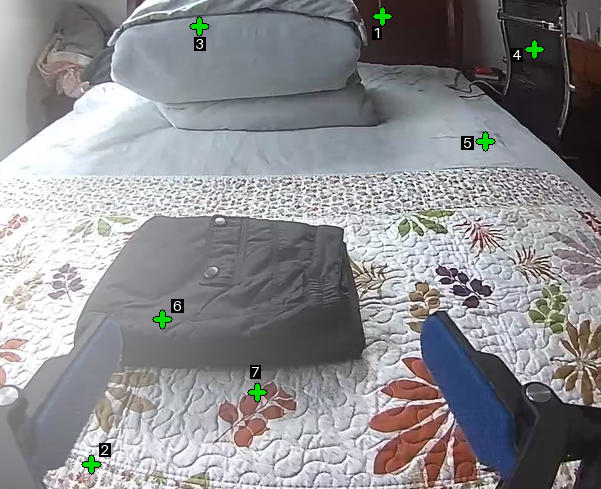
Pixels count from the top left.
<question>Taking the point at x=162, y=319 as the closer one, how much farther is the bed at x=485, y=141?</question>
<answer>53.4 centimeters.</answer>
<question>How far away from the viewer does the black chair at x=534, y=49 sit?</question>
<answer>107.2 centimeters.</answer>
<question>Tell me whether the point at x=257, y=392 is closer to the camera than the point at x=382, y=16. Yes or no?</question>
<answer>Yes.</answer>
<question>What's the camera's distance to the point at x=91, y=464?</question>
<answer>28.3 centimeters.</answer>
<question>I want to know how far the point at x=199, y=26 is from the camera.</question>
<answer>85.0 centimeters.</answer>
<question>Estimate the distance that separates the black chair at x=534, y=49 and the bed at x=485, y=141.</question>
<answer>61.3 centimeters.</answer>
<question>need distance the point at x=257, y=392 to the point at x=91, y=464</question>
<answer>19.3 centimeters.</answer>
